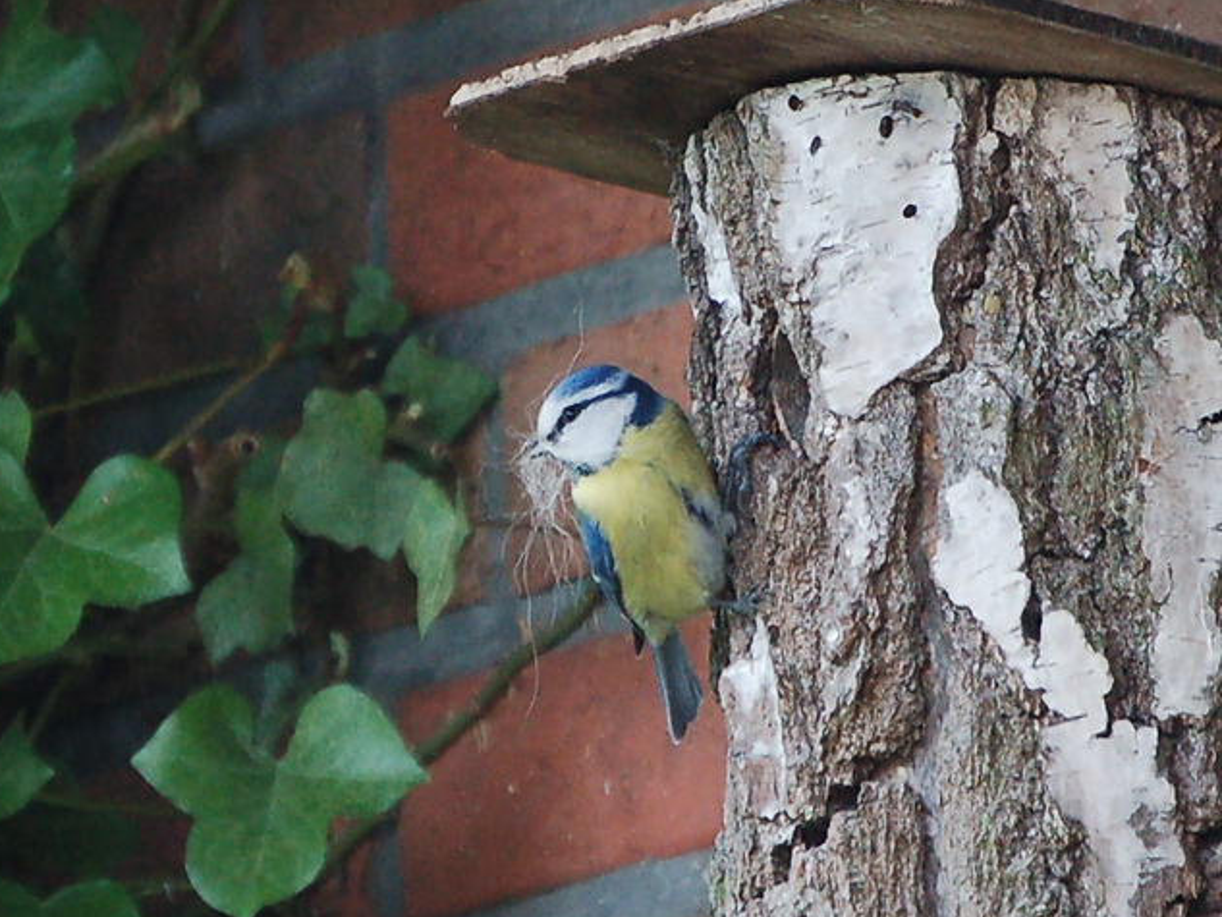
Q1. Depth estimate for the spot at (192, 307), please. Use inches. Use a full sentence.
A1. In camera coordinates, the spot at (192, 307) has a depth of 46.7 in.

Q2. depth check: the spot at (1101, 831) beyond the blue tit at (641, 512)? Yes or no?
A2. no

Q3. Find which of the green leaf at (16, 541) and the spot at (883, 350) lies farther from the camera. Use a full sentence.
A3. Between the green leaf at (16, 541) and the spot at (883, 350), the one lying at greater depth is the green leaf at (16, 541).

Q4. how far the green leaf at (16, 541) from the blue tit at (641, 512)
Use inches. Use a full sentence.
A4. The green leaf at (16, 541) and the blue tit at (641, 512) sit about 7.2 in from each other.

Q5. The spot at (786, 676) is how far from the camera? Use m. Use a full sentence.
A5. Measured from the camera, the spot at (786, 676) is 0.849 m away.

